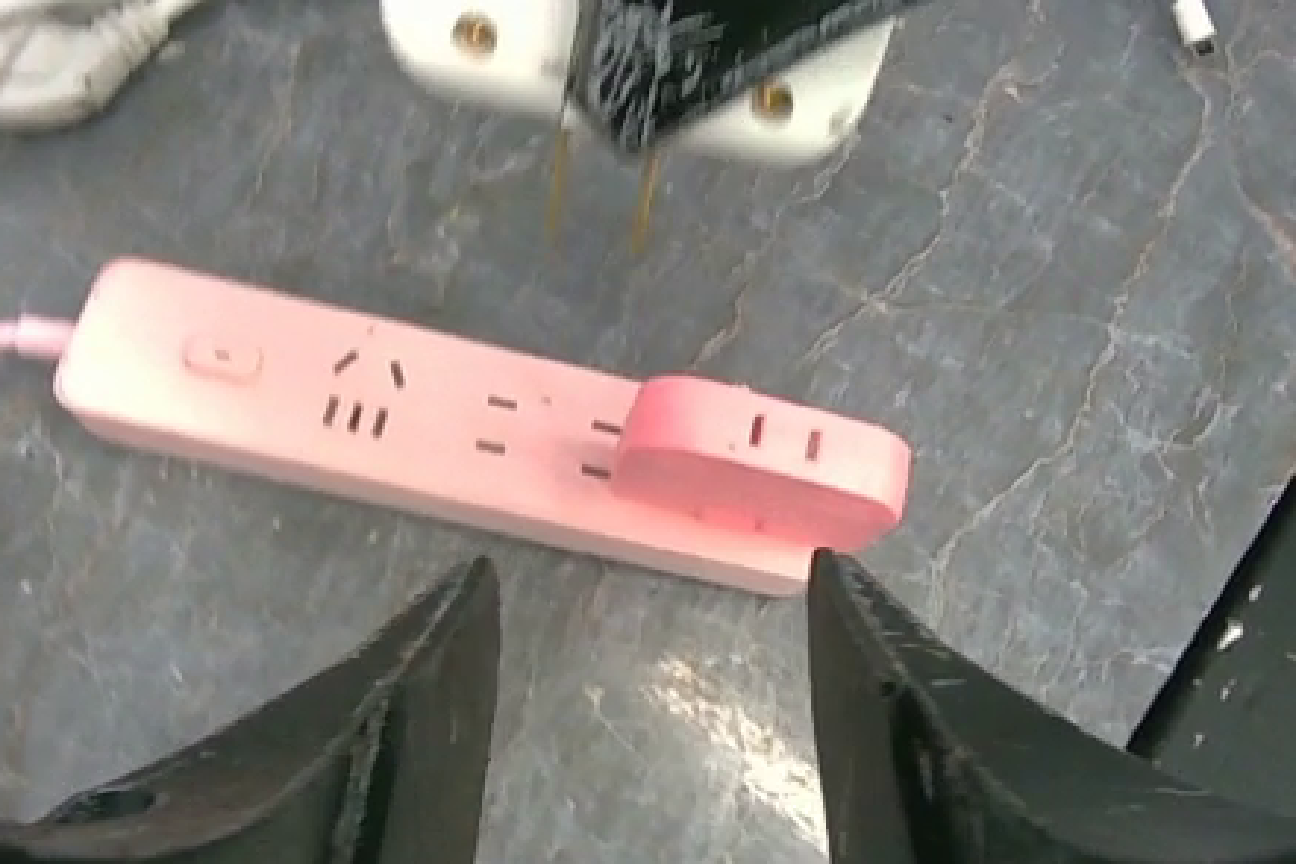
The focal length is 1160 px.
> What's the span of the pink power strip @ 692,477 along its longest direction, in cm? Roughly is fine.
21
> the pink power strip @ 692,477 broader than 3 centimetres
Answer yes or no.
Yes.
